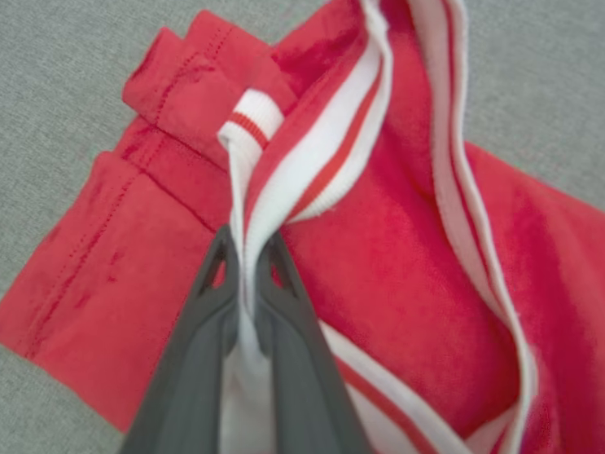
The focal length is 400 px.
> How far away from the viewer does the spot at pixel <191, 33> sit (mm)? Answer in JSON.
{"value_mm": 161}
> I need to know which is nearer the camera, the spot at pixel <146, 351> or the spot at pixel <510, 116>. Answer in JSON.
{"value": "spot at pixel <146, 351>"}
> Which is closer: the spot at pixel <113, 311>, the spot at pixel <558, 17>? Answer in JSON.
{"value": "spot at pixel <113, 311>"}
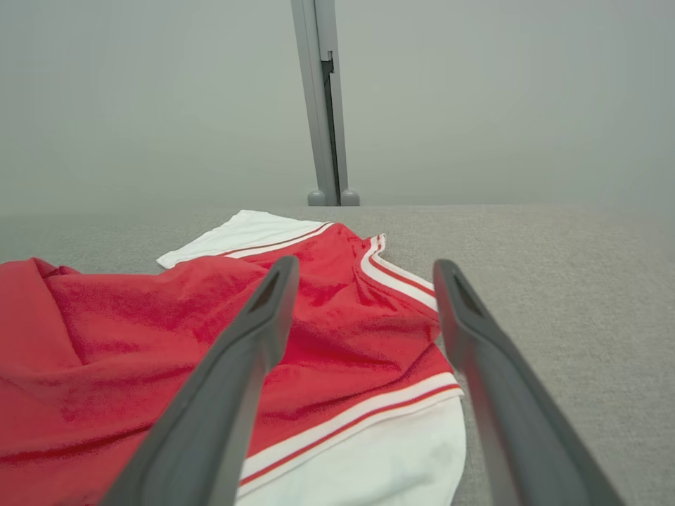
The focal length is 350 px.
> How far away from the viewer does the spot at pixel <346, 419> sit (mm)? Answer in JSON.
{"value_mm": 191}
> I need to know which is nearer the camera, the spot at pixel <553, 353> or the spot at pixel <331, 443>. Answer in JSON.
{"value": "spot at pixel <331, 443>"}
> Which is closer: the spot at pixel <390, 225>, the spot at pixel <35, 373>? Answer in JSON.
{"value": "spot at pixel <35, 373>"}
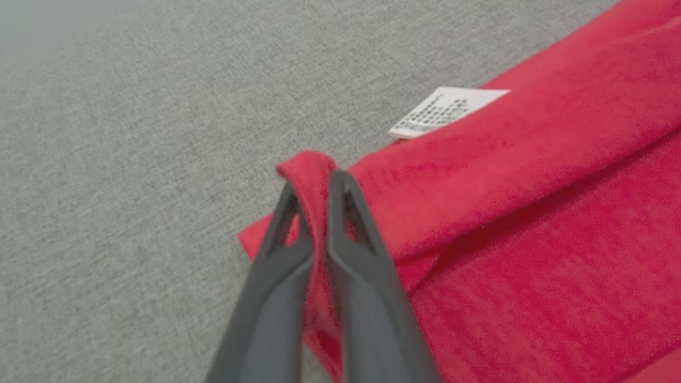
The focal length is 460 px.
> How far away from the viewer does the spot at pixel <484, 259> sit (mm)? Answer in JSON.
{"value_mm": 128}
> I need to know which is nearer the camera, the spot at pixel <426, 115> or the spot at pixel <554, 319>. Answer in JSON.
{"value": "spot at pixel <554, 319>"}
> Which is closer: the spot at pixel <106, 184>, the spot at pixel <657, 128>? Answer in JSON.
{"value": "spot at pixel <657, 128>"}
